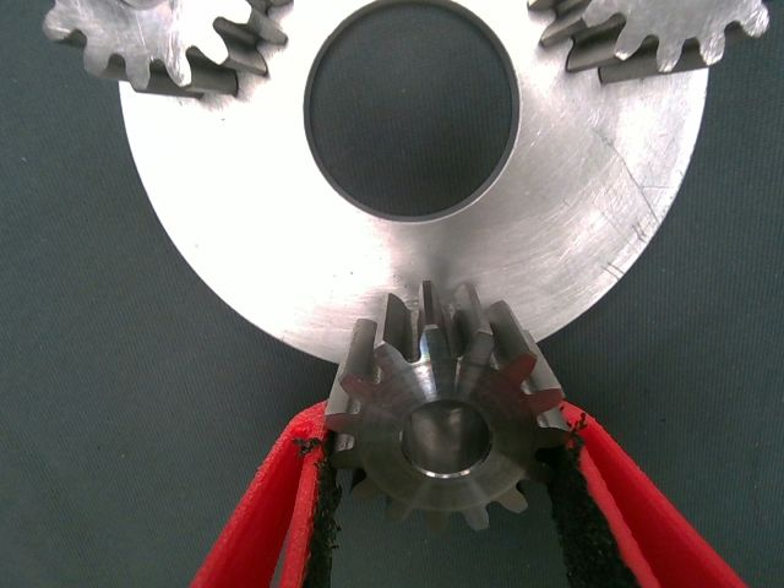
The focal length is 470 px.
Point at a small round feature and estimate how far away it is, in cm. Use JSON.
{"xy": [445, 440], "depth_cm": 8.1}
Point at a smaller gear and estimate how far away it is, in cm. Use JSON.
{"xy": [445, 398], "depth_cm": 7.7}
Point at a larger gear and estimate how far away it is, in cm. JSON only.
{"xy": [186, 48], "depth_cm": 8.0}
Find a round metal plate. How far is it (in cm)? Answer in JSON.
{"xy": [303, 262], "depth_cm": 12.1}
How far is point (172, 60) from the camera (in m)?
0.08
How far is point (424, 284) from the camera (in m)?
0.10
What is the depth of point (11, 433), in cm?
14.9
